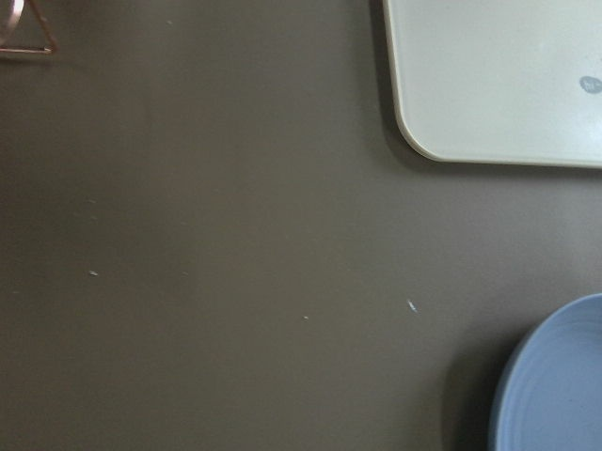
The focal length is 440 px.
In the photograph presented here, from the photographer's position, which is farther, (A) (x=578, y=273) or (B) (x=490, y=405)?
(A) (x=578, y=273)

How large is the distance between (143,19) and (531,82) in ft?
0.997

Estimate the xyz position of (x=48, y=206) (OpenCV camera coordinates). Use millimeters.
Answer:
(-141, -12, 244)

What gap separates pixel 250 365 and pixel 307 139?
150 millimetres

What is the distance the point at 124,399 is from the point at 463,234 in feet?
0.807

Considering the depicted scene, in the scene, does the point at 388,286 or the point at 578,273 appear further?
the point at 578,273

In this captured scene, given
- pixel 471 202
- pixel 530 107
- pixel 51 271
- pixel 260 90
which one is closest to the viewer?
pixel 51 271

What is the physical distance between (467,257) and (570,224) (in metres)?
0.103

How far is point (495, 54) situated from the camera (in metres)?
0.356

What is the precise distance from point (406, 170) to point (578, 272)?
0.166 metres

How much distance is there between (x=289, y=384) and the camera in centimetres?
26.5

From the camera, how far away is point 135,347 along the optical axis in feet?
0.804

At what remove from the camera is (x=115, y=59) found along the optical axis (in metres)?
0.269

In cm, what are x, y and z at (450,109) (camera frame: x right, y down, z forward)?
(11.3, -9.0, 33.2)

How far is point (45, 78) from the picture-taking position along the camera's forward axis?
0.255 m

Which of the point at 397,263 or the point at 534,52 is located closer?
the point at 397,263

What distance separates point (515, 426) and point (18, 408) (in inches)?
11.64

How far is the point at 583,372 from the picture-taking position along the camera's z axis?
1.024ft

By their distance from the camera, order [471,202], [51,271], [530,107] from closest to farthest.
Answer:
[51,271] → [471,202] → [530,107]

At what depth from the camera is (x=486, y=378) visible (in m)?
0.303

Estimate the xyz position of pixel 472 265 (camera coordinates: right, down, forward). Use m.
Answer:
(0.124, 0.027, 0.317)

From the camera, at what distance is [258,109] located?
11.44 inches

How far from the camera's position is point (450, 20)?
349mm
